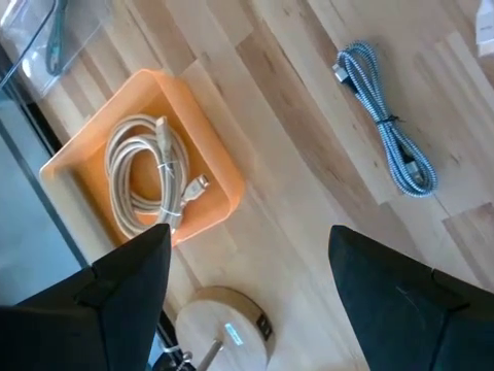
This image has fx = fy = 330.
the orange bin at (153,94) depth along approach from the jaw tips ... 33.1 cm.
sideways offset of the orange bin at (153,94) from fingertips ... 9.8 cm left.
